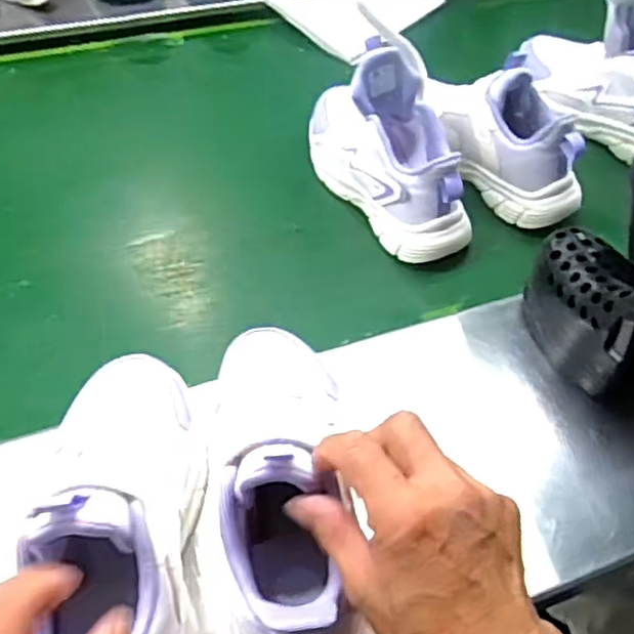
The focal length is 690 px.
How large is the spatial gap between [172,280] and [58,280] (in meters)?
0.098

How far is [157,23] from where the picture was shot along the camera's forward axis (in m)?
0.919

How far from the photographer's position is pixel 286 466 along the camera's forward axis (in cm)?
34.3

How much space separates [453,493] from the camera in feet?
0.978

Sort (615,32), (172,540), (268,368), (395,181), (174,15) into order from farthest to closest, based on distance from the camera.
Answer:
1. (174,15)
2. (615,32)
3. (395,181)
4. (268,368)
5. (172,540)

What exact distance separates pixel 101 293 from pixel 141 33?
431 millimetres

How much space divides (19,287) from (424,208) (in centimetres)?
36.0

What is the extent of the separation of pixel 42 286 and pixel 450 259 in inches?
14.47

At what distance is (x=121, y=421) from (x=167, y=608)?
0.466 feet

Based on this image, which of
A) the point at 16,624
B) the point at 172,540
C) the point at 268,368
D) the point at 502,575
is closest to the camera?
the point at 16,624

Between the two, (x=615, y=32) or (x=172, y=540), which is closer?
(x=172, y=540)

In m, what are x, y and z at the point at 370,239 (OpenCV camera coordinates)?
(0.053, -0.072, 0.666)

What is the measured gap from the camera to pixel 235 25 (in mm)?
919

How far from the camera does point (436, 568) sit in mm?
285

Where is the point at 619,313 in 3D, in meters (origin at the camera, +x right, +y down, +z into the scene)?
(0.202, -0.002, 0.442)

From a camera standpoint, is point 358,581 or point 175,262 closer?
point 358,581

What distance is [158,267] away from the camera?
2.142 feet

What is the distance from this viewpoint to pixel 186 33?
35.99 inches

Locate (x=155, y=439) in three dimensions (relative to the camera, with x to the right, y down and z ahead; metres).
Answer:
(-0.100, 0.079, 0.451)

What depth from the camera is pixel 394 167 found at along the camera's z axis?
612 millimetres

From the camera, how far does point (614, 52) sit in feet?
2.286

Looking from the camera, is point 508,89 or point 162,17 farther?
point 162,17

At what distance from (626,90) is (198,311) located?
0.489m
